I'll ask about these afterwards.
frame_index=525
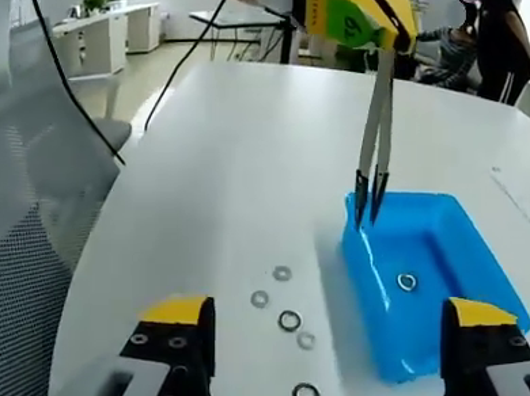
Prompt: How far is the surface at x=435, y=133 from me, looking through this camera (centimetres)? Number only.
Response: 48.6

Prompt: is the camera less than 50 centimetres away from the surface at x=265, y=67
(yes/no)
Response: No.

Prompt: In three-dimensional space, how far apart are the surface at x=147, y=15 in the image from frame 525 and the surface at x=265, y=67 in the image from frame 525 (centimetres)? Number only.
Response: 371.7

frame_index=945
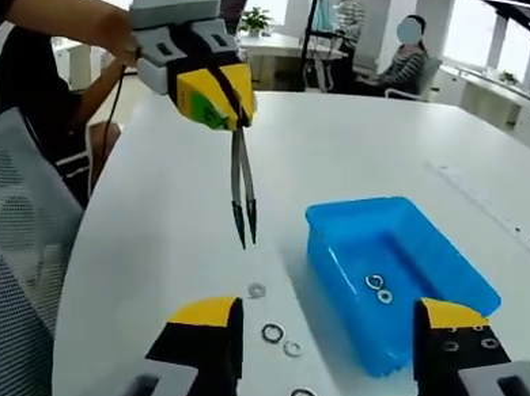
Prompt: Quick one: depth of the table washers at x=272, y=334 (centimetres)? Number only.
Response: 21.7

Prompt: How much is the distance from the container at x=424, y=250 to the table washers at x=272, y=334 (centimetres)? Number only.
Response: 17.5

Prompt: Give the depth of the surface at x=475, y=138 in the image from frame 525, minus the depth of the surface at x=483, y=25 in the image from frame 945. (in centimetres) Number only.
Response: -304.9

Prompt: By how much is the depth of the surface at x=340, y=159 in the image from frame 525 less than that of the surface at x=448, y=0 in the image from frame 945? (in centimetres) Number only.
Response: 247.2

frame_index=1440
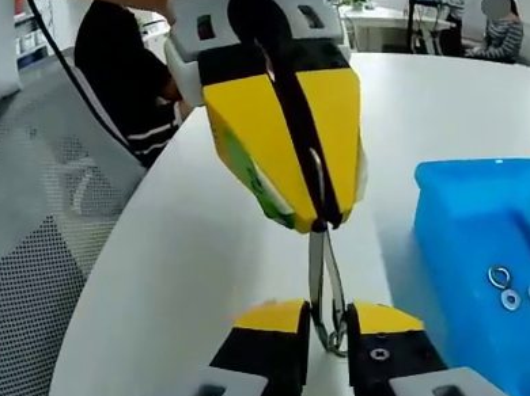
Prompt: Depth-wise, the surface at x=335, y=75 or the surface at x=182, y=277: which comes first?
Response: surface at x=335, y=75

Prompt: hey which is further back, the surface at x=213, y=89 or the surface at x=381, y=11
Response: surface at x=381, y=11

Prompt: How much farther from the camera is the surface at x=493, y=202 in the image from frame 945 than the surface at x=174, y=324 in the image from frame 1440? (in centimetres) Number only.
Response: 21.1

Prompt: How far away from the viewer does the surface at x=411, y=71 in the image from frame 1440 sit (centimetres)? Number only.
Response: 50.4

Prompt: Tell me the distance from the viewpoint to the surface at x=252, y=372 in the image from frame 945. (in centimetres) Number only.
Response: 18.8

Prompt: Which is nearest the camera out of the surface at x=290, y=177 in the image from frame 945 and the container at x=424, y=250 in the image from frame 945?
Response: container at x=424, y=250 in the image from frame 945

